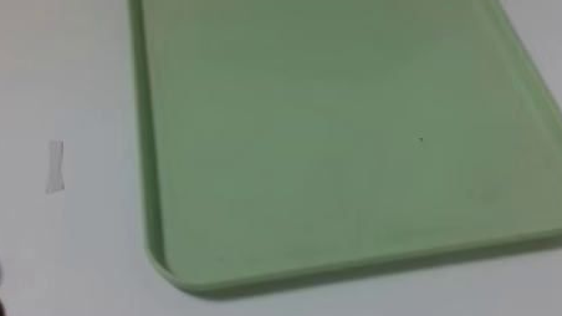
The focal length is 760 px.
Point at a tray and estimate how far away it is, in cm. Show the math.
Position in the image: (346, 108)
Opposite edges: (138, 102), (520, 42)
Size in the image = √((520 - 138)² + (102 - 42)²) = 387 px
Actual size ≈ 25.5 cm
Depth = focal length · actual size / size in the image = 760 · 25.5 / 387 = 50.1 cm
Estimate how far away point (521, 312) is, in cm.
39.7
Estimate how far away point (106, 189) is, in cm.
44.9
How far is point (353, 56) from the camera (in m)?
0.509
